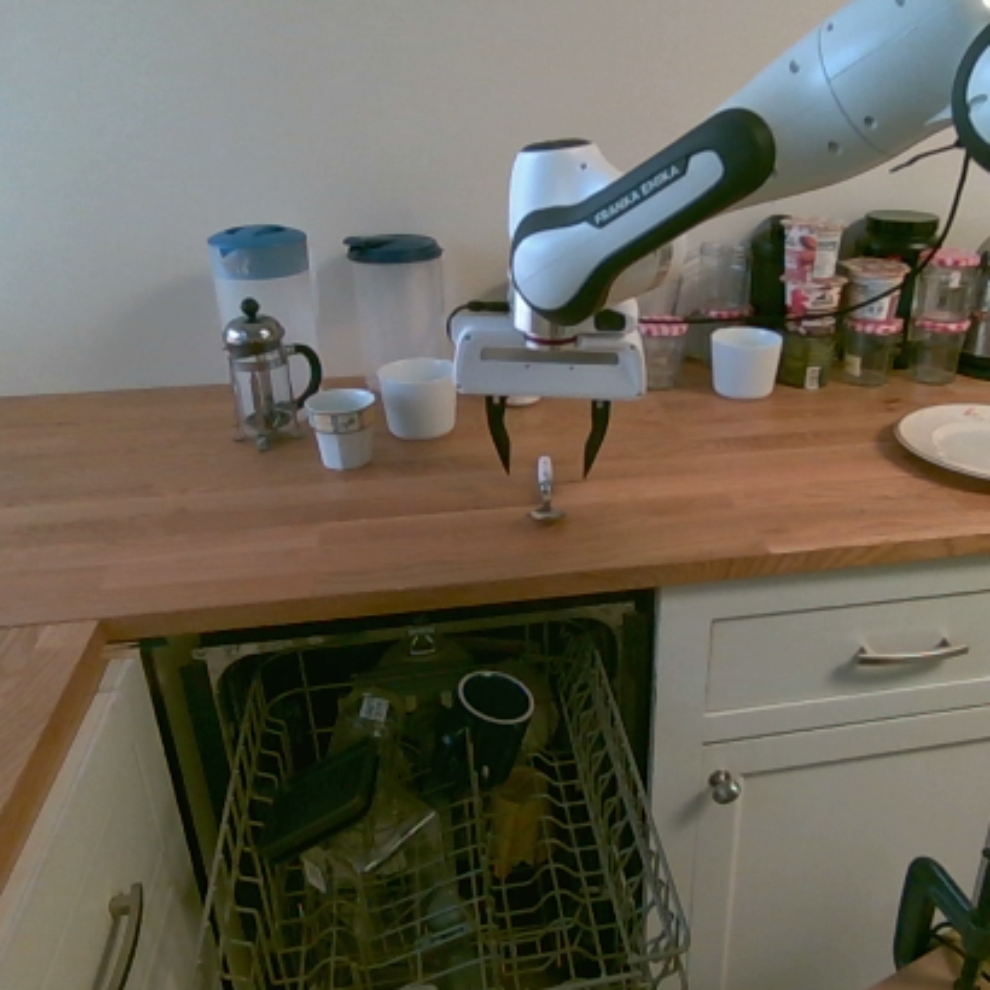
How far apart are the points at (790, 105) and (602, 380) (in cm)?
37.4
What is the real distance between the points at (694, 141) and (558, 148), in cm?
20.5
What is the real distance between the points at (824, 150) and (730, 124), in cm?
6.9
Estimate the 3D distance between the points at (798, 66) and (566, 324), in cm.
27.0
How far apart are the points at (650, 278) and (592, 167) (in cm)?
11.5
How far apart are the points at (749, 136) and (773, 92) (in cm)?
3.6
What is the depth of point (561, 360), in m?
0.990
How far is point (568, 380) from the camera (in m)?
0.997
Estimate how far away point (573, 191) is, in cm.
88.1
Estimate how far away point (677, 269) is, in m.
0.888
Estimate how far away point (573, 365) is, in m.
0.990
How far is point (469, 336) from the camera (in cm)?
97.8
